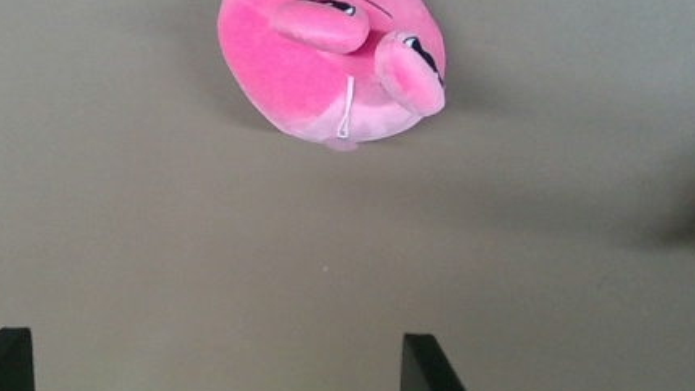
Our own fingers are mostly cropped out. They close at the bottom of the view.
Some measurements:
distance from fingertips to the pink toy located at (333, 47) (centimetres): 25.7
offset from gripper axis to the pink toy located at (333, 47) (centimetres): right by 5.7 and up by 9.7
